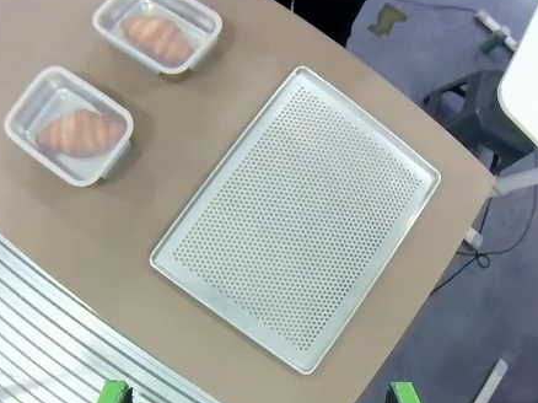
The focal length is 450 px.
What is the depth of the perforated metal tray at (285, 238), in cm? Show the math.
Real span ≈ 30.7 cm
Opposite edges: (221, 161), (377, 276)
Span in pixels = √((377 − 221)² + (276 − 161)²) = 194 px
Depth = focal length × real span ÷ span in pixels = 450 × 30.7 ÷ 194 = 71.2 cm
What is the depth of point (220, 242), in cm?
67.5
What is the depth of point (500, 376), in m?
1.670
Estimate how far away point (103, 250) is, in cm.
65.6
